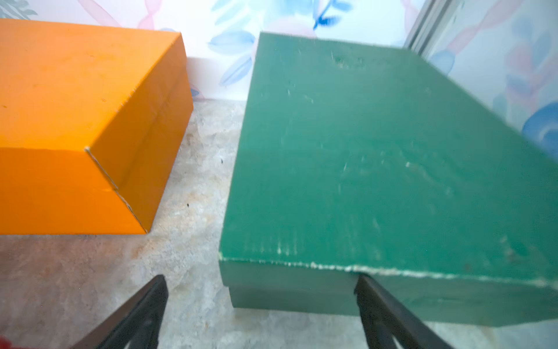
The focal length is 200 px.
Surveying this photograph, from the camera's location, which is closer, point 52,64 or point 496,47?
point 52,64

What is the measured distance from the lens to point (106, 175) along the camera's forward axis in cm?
14.8

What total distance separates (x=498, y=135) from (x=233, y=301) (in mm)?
270

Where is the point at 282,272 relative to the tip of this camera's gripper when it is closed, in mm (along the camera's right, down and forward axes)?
(7, -4, 4)

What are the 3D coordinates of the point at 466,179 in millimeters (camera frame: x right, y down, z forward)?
(143, 3, 139)

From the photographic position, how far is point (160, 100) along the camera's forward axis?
229mm

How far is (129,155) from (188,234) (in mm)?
95

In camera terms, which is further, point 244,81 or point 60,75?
point 244,81

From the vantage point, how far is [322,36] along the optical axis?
36.5 cm

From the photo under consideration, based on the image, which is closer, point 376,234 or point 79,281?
point 376,234

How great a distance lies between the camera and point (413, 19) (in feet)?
1.161

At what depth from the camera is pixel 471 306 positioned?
12.7 centimetres

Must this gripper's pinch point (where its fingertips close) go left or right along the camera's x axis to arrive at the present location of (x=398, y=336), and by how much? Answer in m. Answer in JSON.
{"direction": "right", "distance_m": 0.046}

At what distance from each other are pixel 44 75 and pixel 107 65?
0.053 meters

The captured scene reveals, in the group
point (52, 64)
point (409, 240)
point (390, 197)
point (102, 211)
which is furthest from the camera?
point (52, 64)

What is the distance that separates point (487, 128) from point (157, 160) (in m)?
0.336

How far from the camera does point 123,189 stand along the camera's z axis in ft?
0.545

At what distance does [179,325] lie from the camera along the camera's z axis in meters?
0.165

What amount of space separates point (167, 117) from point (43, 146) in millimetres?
136

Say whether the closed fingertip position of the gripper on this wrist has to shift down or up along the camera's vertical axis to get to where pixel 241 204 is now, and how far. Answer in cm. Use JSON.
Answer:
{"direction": "up", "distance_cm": 3.5}

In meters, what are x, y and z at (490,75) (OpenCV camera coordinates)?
(0.302, -0.125, 0.264)

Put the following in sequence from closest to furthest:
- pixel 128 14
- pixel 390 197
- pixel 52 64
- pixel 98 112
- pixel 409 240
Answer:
1. pixel 409 240
2. pixel 390 197
3. pixel 98 112
4. pixel 52 64
5. pixel 128 14

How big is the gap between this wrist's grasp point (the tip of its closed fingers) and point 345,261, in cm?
4.0

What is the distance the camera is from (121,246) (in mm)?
203

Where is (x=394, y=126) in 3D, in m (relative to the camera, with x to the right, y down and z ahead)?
(0.115, -0.041, 0.175)

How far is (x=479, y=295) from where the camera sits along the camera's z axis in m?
0.109

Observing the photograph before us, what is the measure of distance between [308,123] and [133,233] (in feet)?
0.689
